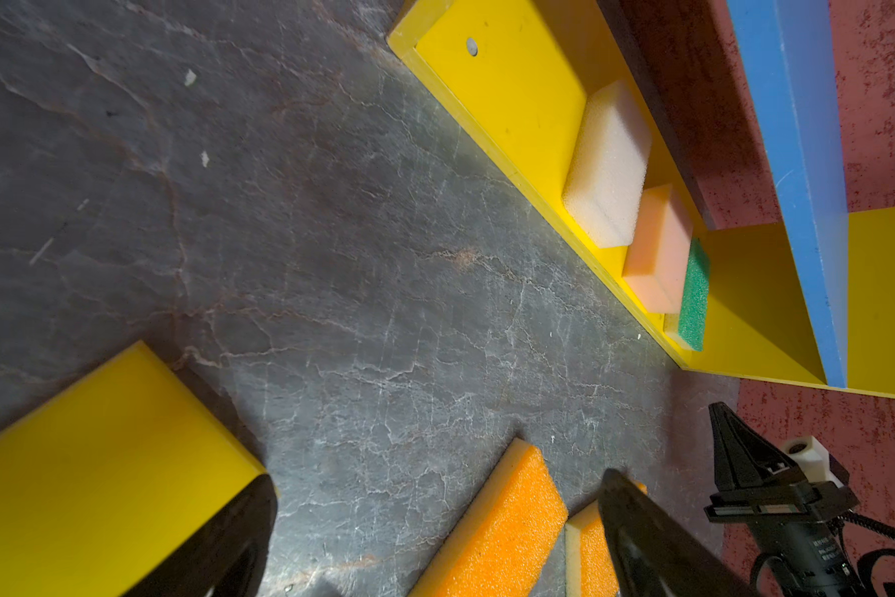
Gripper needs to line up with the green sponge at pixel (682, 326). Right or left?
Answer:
right
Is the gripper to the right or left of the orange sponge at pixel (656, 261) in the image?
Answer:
left
